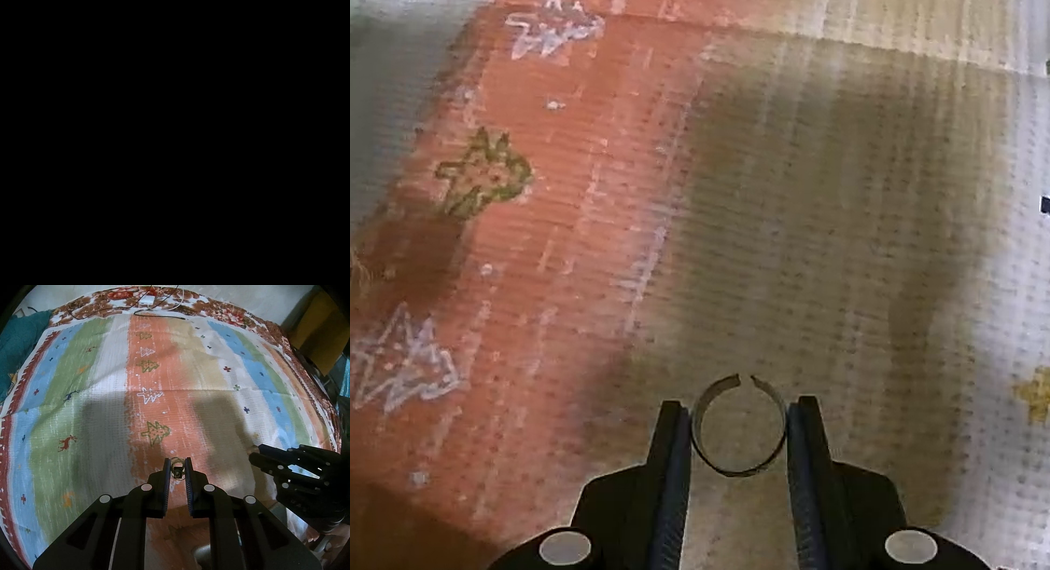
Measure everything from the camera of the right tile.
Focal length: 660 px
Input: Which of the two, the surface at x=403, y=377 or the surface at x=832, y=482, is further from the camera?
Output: surface at x=403, y=377
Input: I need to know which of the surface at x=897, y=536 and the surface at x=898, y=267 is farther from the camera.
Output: surface at x=898, y=267
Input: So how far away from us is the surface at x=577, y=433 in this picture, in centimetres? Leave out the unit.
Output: 18.1
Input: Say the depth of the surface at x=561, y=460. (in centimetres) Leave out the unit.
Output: 17.9
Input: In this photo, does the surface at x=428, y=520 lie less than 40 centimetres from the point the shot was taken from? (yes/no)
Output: yes
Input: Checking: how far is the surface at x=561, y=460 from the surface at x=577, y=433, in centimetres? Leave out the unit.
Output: 0.9
